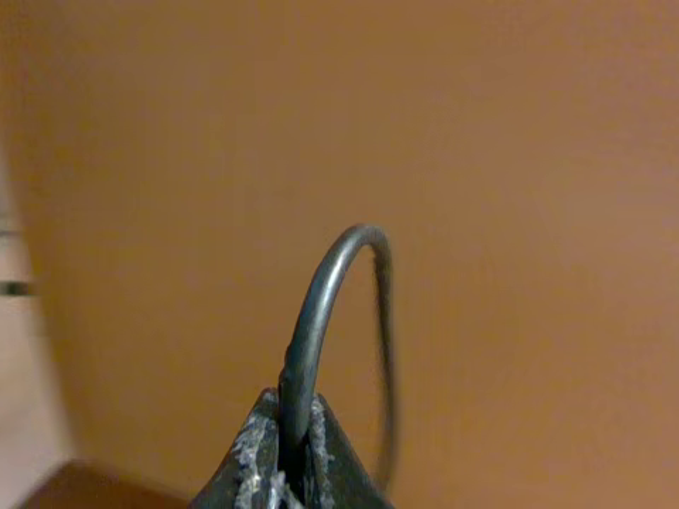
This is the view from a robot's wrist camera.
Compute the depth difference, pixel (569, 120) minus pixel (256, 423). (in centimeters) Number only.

31.2

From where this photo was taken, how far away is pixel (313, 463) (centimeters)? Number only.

6.6

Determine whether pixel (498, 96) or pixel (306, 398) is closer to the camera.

pixel (306, 398)

